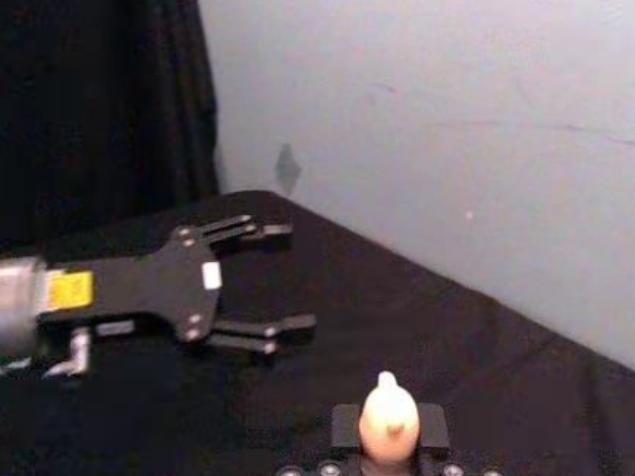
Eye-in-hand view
**Question:** Compared to point column 296, row 236, how much farther from the lens is point column 22, row 208? Use centimetres.
**Answer:** 17.6

**Question:** Point column 107, row 328 or point column 455, row 264: which one is nearer the camera?
**Answer:** point column 107, row 328

**Question:** How far is point column 338, row 232 from where the picture was taken? Use centimetres.
**Answer:** 70.7

